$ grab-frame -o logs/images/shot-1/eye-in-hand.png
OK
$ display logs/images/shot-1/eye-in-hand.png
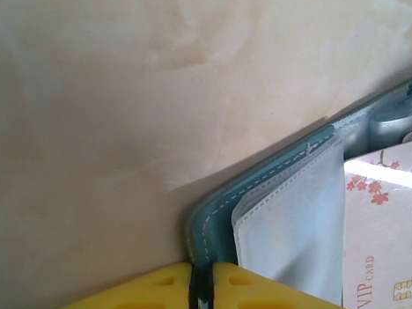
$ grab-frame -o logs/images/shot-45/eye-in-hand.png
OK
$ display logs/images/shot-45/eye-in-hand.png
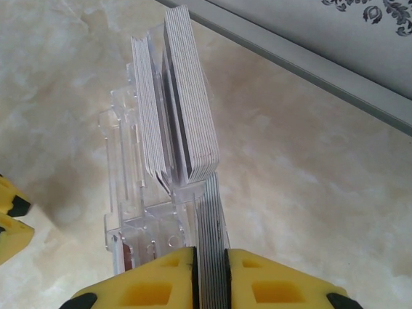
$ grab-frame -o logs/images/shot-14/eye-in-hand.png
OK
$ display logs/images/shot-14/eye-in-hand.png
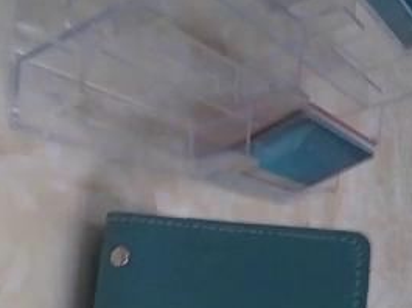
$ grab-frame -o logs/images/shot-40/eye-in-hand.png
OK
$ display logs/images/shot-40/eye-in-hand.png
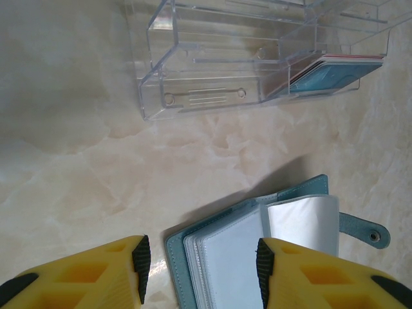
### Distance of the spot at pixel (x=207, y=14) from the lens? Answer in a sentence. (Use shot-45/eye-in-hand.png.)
In camera coordinates, the spot at pixel (x=207, y=14) has a depth of 11.3 inches.

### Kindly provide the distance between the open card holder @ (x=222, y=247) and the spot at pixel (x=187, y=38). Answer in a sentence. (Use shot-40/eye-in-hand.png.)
Going straight from the open card holder @ (x=222, y=247) to the spot at pixel (x=187, y=38) covers 5.7 inches.

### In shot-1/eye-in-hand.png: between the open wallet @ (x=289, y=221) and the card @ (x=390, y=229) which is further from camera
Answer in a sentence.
Comparing how far the open wallet @ (x=289, y=221) and the card @ (x=390, y=229) are from the camera, the farther is the card.

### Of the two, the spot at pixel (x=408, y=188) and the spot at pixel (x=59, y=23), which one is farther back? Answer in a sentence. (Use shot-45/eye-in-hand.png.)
Comparing how far the spot at pixel (x=408, y=188) and the spot at pixel (x=59, y=23) are from the camera, the farther is the spot at pixel (x=59, y=23).

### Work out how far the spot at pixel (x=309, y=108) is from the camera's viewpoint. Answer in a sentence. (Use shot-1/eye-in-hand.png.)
Relative to the camera, the spot at pixel (x=309, y=108) sits at a depth of 4.0 inches.

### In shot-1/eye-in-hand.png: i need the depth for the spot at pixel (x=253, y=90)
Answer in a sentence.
The spot at pixel (x=253, y=90) lies at roughly 3.4 inches from the camera.

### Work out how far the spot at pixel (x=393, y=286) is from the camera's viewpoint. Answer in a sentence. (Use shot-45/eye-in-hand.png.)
The distance from the camera to the spot at pixel (x=393, y=286) is 7.2 inches.

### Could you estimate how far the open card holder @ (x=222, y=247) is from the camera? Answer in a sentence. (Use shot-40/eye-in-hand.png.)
The open card holder @ (x=222, y=247) has a depth from the camera of 7.0 inches.

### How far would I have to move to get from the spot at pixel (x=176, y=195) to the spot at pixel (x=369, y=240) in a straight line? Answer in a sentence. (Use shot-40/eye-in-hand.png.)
A straight line from the spot at pixel (x=176, y=195) to the spot at pixel (x=369, y=240) would be 6.1 inches long.

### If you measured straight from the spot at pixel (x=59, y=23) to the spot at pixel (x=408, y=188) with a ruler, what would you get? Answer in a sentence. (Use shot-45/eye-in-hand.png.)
The estimated distance from the spot at pixel (x=408, y=188) to the spot at pixel (x=59, y=23) is 15.2 inches.

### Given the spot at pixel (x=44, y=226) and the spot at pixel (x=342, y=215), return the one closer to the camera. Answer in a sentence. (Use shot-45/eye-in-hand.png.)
From the camera's viewpoint, the closer of the spot at pixel (x=44, y=226) and the spot at pixel (x=342, y=215) is the spot at pixel (x=342, y=215).

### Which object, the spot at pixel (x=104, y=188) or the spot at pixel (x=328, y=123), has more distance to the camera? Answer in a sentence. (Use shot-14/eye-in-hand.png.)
Of the two, the spot at pixel (x=104, y=188) and the spot at pixel (x=328, y=123), the farther is the spot at pixel (x=328, y=123).

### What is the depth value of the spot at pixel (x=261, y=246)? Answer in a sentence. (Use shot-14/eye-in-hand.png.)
From where the picture was taken, the spot at pixel (x=261, y=246) is about 7.6 inches away.

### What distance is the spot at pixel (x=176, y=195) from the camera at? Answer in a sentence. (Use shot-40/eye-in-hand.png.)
The depth at the spot at pixel (x=176, y=195) is 6.8 inches.

